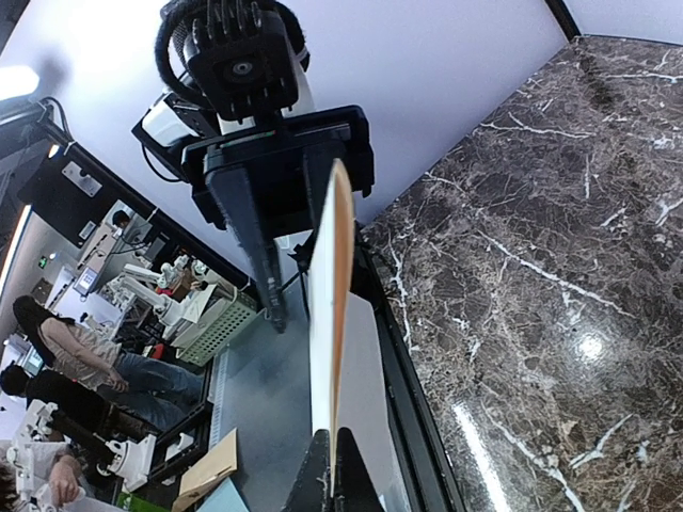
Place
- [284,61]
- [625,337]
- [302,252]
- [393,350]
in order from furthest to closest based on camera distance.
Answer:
[302,252], [393,350], [625,337], [284,61]

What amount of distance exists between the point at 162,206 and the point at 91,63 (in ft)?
1.193

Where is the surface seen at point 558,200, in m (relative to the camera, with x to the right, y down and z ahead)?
(0.310, -0.077, 0.430)

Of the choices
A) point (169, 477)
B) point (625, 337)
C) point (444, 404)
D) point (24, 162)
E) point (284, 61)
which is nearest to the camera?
point (284, 61)

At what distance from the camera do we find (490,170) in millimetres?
581

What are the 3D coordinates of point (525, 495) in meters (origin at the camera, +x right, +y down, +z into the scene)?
(0.176, 0.217, 0.251)

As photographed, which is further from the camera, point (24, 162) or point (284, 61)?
point (24, 162)

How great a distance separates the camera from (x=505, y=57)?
0.660 metres

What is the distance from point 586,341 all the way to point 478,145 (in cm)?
46.3

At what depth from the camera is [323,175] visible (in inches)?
6.98

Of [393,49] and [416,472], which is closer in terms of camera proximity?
[416,472]

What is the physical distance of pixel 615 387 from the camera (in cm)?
25.0

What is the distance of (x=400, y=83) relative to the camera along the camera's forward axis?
2.222 ft

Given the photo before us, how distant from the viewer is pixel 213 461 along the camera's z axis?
61.6 cm

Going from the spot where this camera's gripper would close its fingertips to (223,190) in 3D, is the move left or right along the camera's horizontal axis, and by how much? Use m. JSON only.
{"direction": "left", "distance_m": 0.053}

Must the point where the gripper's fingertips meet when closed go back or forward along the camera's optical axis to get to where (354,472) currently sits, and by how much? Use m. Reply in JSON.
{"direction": "back", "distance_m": 0.023}

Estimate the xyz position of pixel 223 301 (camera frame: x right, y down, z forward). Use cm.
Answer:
(-26.3, 10.9, 86.4)

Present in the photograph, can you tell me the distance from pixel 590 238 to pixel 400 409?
0.314 metres

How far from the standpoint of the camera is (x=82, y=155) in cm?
65.3

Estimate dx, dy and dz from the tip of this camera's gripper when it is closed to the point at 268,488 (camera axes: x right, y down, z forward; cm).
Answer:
(-9.9, 31.0, 39.6)

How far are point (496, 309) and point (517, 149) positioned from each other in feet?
1.019

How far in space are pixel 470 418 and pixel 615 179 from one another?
35.0 centimetres

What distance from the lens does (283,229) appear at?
0.219 metres

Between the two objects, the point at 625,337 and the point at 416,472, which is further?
the point at 416,472

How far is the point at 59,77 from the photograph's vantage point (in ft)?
1.871

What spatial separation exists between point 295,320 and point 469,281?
0.400m

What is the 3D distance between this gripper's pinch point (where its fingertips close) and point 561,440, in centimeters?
29.3
